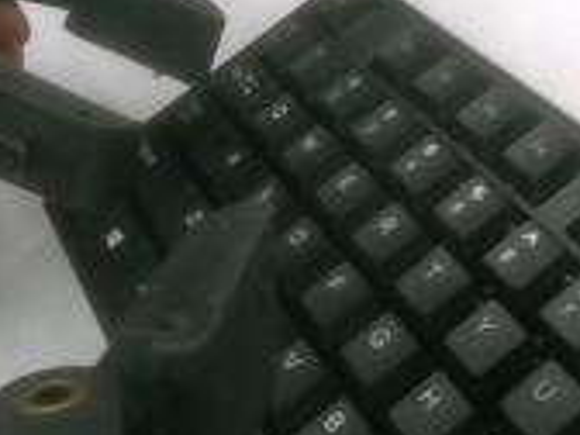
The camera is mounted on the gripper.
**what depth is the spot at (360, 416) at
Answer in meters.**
0.161

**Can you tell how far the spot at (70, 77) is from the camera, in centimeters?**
30.2

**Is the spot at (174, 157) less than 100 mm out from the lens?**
No.

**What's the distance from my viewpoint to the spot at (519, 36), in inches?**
9.0

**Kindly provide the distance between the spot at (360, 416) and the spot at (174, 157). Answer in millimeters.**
103

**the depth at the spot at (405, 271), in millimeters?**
177

